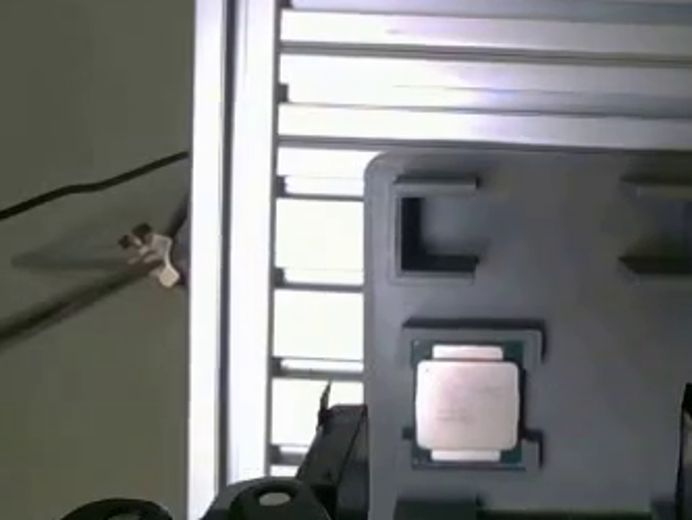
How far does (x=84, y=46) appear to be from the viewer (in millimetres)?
1211

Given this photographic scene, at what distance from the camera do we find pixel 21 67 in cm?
122.9

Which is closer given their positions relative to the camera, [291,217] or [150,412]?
[291,217]

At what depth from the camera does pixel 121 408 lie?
4.264 ft

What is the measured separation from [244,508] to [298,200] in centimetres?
25.0

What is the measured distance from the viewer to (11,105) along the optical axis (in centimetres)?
124.0

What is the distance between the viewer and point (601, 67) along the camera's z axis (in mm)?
328

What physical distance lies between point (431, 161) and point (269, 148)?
0.229 ft

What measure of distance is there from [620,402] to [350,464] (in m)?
0.239

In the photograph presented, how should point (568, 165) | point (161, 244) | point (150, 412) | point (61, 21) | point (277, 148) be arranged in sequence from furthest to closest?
1. point (150, 412)
2. point (61, 21)
3. point (161, 244)
4. point (277, 148)
5. point (568, 165)

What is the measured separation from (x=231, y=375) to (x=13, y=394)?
1.047 metres

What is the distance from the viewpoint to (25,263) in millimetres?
1276

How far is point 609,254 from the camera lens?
33.5 cm

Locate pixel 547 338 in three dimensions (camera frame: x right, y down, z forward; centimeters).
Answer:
(8.5, 3.3, 34.5)

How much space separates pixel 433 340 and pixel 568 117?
109 millimetres

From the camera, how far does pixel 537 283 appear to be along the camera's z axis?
0.342 m

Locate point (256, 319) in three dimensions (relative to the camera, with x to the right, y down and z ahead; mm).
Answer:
(-38, 25, 371)

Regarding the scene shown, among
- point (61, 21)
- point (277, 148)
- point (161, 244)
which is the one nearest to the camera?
point (277, 148)

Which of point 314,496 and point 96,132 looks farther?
point 96,132

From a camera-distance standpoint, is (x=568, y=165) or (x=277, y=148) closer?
(x=568, y=165)

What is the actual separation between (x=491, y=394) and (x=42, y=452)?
1.139m

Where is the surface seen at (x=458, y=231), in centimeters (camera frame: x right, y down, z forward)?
(4.7, -1.2, 34.4)

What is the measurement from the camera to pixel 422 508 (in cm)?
35.7
